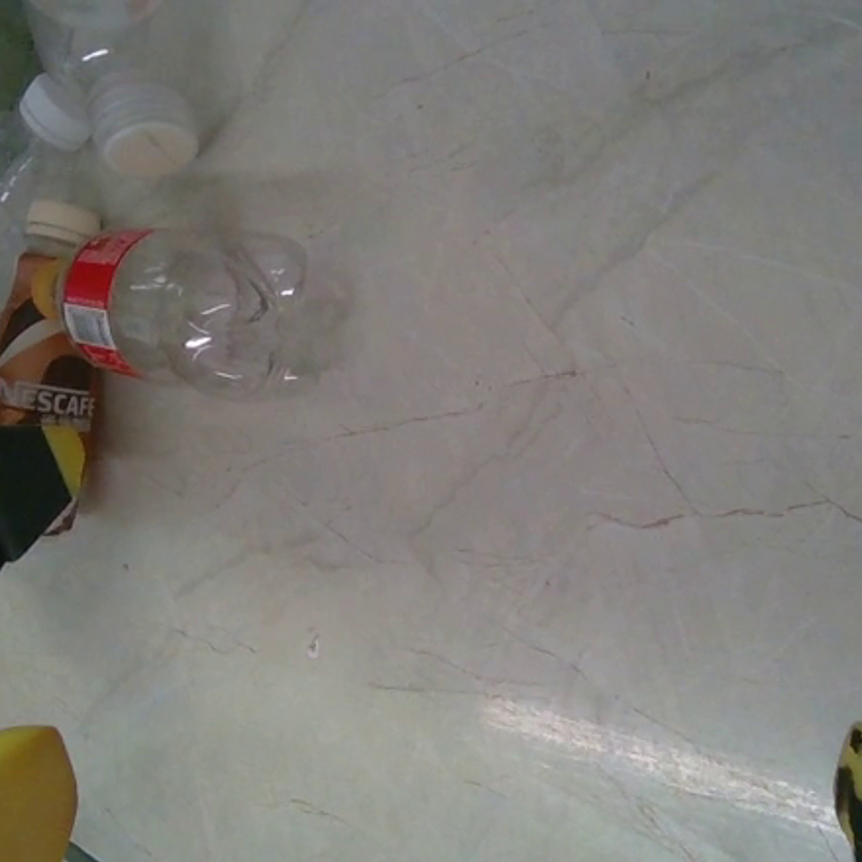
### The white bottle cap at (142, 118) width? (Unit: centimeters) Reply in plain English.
4 cm, roughly.

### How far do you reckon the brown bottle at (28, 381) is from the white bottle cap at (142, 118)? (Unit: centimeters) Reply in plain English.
About 14 cm, straight-line.

